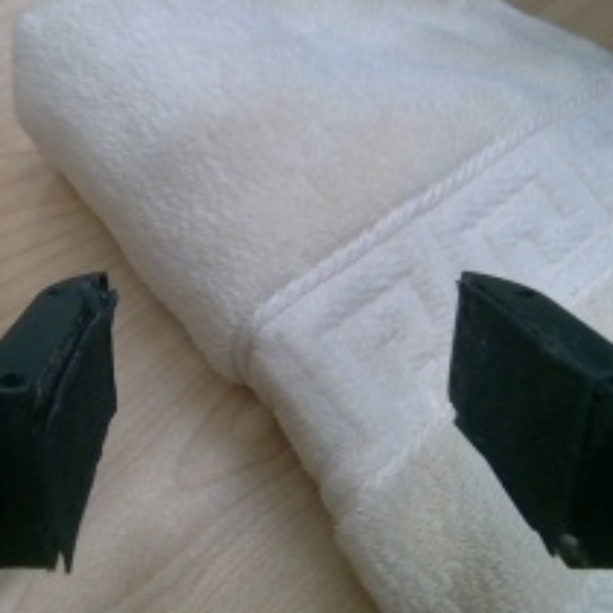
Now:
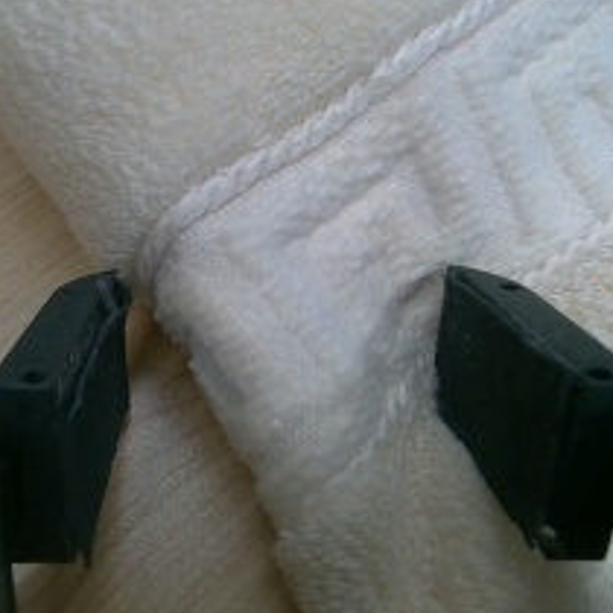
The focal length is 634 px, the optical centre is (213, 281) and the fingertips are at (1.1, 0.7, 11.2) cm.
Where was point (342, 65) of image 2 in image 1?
[354, 221]
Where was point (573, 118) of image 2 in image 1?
[516, 252]
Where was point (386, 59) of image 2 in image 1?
[383, 219]
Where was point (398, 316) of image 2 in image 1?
[409, 380]
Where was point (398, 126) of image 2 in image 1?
[396, 258]
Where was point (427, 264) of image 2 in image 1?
[427, 345]
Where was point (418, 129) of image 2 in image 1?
[410, 260]
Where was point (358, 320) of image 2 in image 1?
[381, 382]
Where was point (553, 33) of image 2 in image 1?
[496, 200]
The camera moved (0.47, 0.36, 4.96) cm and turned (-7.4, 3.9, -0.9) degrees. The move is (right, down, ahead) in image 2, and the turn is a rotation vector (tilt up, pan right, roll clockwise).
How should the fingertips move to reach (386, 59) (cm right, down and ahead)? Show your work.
In image 1: (383, 219)
Lens distortion: small
With the camera's turn undone = (383, 219) rotated by (7.4, -3.9, 0.9) degrees = (342, 139)
Disparity in y = 139 - 59 = 80 px
Pixels from centre = 139 - 281 = -142 px
Depth = (focal length × move down - pixels from centre × move ahead) / disparity = (634 × 0.36 - (-142) × 4.96) / 80 = (228.24 - (-704.32)) / 80 = 932.56 / 80 = 11.7 cm
Right of the camera = (x - centre x) × depth / focal length = (386 - 213) × 11.7 / 634 = 3.2 cm
Down from the camera = (y - centre y) × depth / focal length = (59 - 281) × 11.7 / 634 = -4.1 cm
Offset = (right, down, depth) - fingertips = (3.2, -4.1, 11.7) - (1.1, 0.7, 11.2) = (2.1, -4.8, 0.5) cm
Between the fingers? no
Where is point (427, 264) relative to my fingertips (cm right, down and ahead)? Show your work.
In image 1: (427, 345)
Lens distortion: small
With the camera's turn undone = (427, 345) rotated by (7.4, -3.9, 0.9) degrees = (379, 265)
Disparity in x = 379 - 427 = -48 px
Pixels from centre = 379 - 213 = 166 px
Depth = (focal length × move right - pixels from centre × move ahead) / disparity = (634 × 0.47 - 166 × 4.96) / (-48) = (297.98 - 823.36) / (-48) = -525.38 / (-48) = 10.9 cm
Right of the camera = (x - centre x) × depth / focal length = (427 - 213) × 10.9 / 634 = 3.7 cm
Down from the camera = (y - centre y) × depth / focal length = (264 - 281) × 10.9 / 634 = -0.3 cm
Offset = (right, down, depth) - fingertips = (3.7, -0.3, 10.9) - (1.1, 0.7, 11.2) = (2.6, -1.0, -0.3) cm
Between the fingers? maybe
